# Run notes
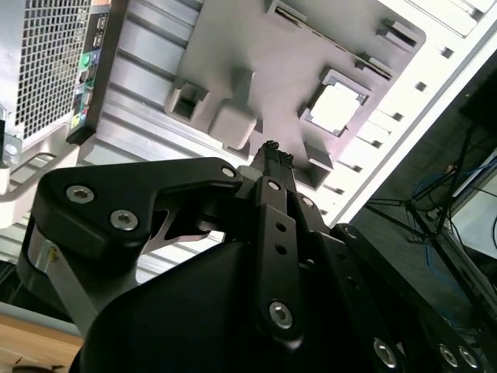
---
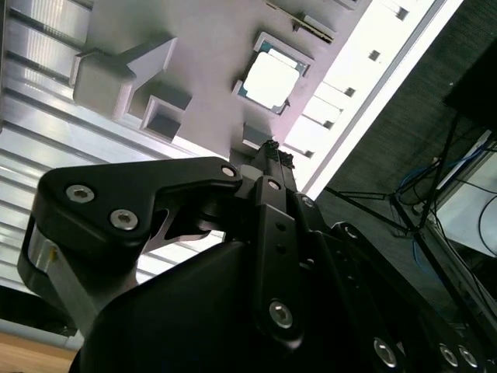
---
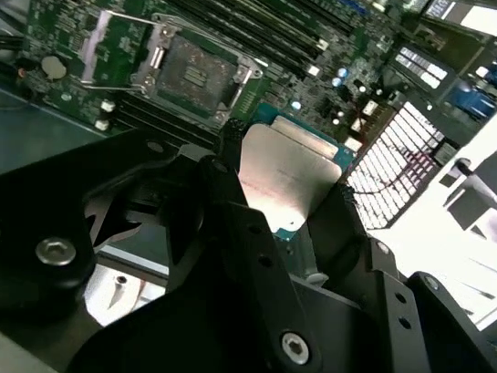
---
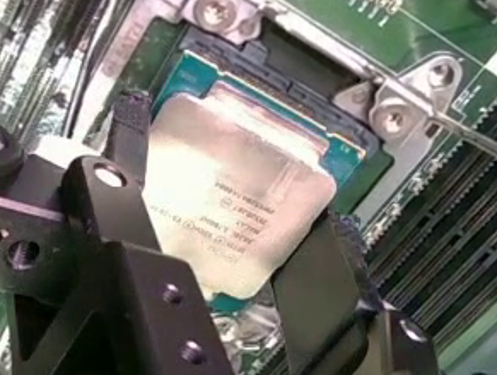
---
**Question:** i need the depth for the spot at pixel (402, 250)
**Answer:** about 17.7 centimetres

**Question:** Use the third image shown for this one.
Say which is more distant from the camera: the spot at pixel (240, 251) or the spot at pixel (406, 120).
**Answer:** the spot at pixel (406, 120)

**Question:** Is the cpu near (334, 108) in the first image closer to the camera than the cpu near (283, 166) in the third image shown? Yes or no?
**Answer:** no

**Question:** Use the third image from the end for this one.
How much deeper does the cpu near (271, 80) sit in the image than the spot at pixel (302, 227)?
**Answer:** about 17.9 centimetres

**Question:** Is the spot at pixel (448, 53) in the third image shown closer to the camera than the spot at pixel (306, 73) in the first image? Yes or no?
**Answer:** yes

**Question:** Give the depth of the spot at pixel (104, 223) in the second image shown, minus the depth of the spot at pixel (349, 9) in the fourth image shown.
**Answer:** -7.8 centimetres

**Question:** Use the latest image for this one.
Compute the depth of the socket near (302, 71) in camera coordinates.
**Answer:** about 15.4 centimetres

